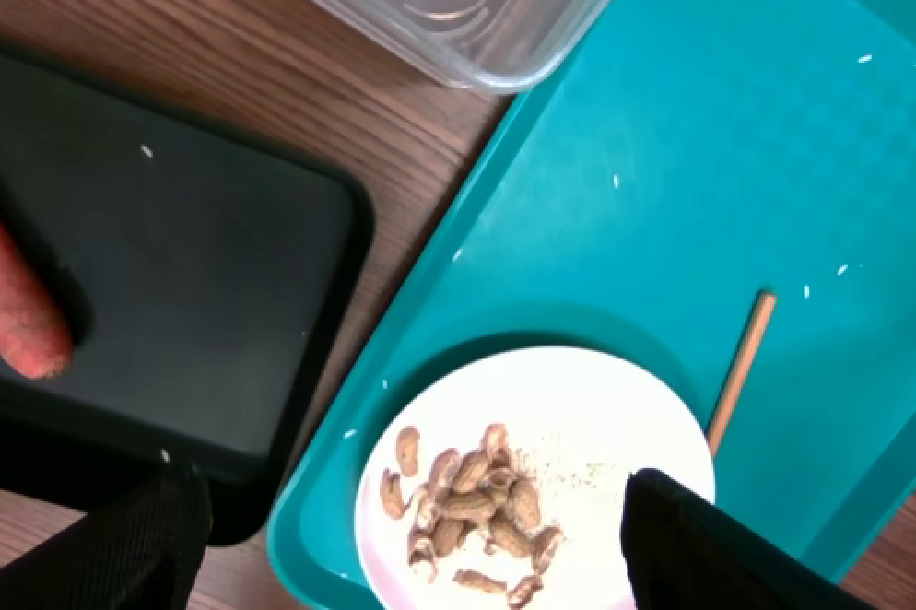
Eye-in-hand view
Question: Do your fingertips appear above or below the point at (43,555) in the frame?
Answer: above

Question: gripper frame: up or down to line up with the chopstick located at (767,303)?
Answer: down

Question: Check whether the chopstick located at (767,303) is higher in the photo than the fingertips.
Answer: yes

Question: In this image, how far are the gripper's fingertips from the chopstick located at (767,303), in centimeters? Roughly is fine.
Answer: about 28 centimetres

